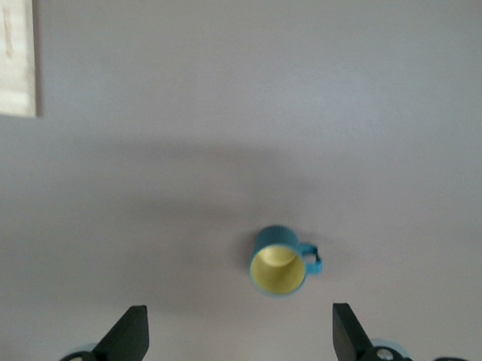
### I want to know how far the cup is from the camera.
Around 53.6 centimeters

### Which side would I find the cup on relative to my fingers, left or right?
Right

